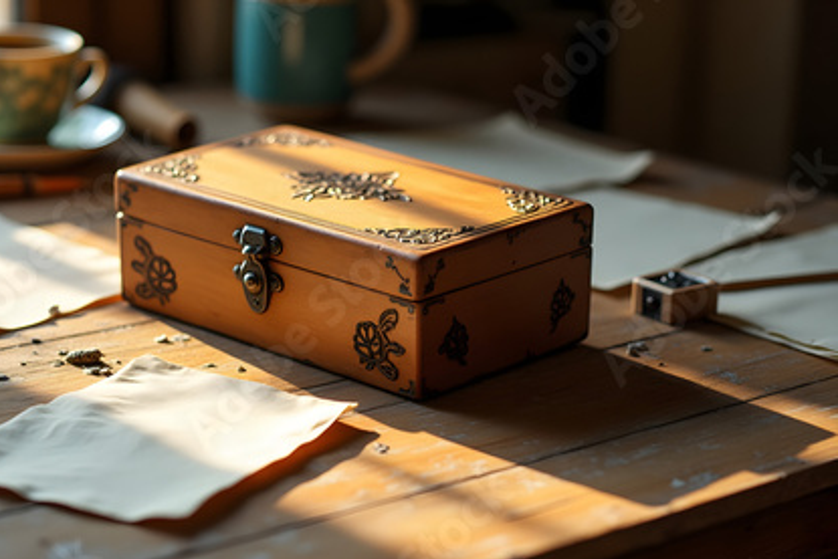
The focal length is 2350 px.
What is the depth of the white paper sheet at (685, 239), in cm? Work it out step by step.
Edge pixels: (592, 251), (777, 214)
Actual span ≈ 12.0 cm
Span in the image = √((777 − 592)² + (251 − 214)²) = 189 px
Depth = focal length × actual span ÷ span in the image = 2350 × 12.0 ÷ 189 = 149.2 cm
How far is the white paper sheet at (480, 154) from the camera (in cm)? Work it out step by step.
Edge pixels: (348, 136), (651, 162)
Actual span ≈ 21.3 cm
Span in the image = √((651 − 348)² + (162 − 136)²) = 304 px
Depth = focal length × actual span ÷ span in the image = 2350 × 21.3 ÷ 304 = 164.7 cm
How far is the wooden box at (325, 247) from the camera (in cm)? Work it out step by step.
Edge pixels: (114, 199), (590, 325)
Actual span ≈ 27.4 cm
Span in the image = √((590 − 114)² + (325 − 199)²) = 492 px
Depth = focal length × actual span ÷ span in the image = 2350 × 27.4 ÷ 492 = 130.9 cm
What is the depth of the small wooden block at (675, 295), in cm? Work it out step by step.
Edge pixels: (631, 285), (717, 309)
Actual span ≈ 5.2 cm
Span in the image = √((717 − 631)² + (309 − 285)²) = 89 px
Depth = focal length × actual span ÷ span in the image = 2350 × 5.2 ÷ 89 = 137.3 cm
